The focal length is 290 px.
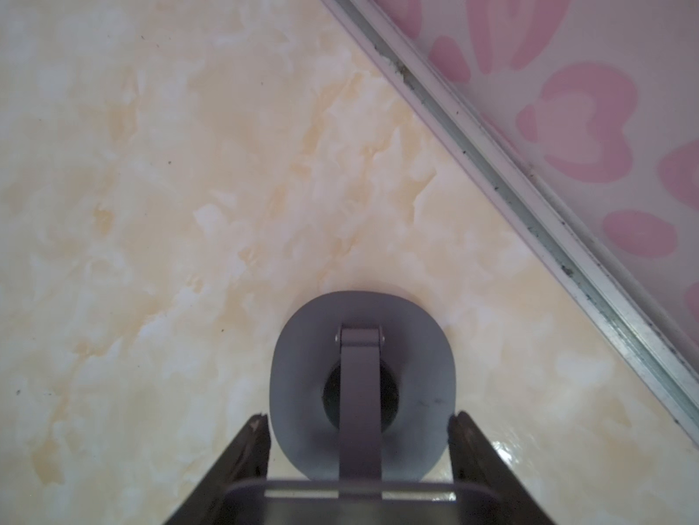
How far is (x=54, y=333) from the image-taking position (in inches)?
5.89

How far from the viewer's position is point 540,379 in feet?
0.439

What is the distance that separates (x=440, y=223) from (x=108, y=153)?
172 mm

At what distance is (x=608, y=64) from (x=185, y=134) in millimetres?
196

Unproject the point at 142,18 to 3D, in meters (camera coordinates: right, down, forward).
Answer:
(-0.109, -0.121, 0.159)

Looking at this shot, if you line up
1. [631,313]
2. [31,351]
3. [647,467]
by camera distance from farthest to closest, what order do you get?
[631,313]
[31,351]
[647,467]

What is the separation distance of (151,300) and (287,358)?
0.076 metres

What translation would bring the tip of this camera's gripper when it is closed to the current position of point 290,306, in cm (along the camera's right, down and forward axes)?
(-2.9, -3.1, 4.9)

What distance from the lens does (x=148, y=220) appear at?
151 mm

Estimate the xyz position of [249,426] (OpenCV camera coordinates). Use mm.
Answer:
(-28, 43, 83)

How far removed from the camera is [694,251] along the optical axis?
0.467 ft

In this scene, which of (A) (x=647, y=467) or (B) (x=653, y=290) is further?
(B) (x=653, y=290)

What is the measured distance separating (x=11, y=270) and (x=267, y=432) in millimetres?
168

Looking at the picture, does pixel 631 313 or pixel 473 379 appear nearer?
pixel 473 379

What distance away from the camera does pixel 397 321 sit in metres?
0.131

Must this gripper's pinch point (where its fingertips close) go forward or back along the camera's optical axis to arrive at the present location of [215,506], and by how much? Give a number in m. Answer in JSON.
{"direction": "back", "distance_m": 0.033}

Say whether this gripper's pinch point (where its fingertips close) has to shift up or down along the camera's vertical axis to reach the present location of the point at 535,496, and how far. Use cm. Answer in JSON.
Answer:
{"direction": "down", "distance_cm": 4.8}

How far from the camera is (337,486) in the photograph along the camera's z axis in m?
0.072

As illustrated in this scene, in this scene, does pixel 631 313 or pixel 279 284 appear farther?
pixel 631 313

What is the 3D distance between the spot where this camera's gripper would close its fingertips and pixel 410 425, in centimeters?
4.2

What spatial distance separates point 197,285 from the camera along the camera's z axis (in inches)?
5.79

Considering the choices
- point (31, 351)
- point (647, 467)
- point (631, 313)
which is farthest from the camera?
point (631, 313)

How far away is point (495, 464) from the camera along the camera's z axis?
0.067 m

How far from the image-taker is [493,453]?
7.0 centimetres

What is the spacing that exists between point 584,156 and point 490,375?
0.122m

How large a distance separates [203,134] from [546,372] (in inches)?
7.83

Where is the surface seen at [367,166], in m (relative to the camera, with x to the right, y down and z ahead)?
(0.009, -0.044, 0.146)
